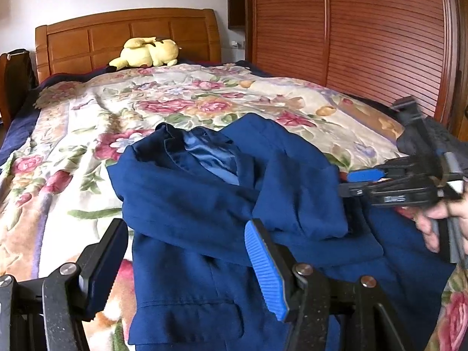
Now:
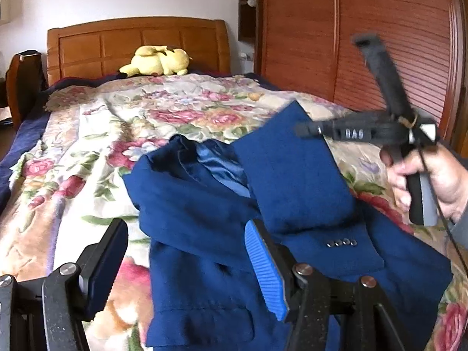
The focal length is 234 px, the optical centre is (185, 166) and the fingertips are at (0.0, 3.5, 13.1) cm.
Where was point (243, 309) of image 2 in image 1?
[231, 304]
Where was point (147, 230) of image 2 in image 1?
[131, 222]
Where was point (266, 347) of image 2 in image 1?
[257, 345]
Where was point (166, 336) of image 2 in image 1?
[148, 334]
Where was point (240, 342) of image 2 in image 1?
[228, 340]
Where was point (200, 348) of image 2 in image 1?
[184, 346]
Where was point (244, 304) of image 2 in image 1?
[232, 299]
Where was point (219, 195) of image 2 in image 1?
[206, 184]
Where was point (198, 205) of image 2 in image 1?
[184, 194]
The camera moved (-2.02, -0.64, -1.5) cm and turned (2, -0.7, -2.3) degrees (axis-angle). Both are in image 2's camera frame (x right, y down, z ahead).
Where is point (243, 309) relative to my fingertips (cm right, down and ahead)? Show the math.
In image 1: (231, 304)
Lens distortion: too large to triangulate
Estimated depth ≈ 22.5 cm
Right of the camera ≈ 6.6 cm
Down from the camera ≈ 16.2 cm
From the fingertips = (right, down, depth) - fingertips = (6.6, 16.2, 22.5) - (0.0, 3.5, 13.1) = (6.6, 12.7, 9.4) cm
Is that point where the fingertips would close? no
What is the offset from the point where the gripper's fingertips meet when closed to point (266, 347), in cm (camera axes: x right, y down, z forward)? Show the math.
In image 1: (257, 345)
Lens distortion: too large to triangulate
Estimated depth ≈ 18.7 cm
Right of the camera ≈ 8.8 cm
Down from the camera ≈ 19.7 cm
From the fingertips = (right, down, depth) - fingertips = (8.8, 19.7, 18.7) - (0.0, 3.5, 13.1) = (8.8, 16.2, 5.6) cm
Is that point where the fingertips would close? no
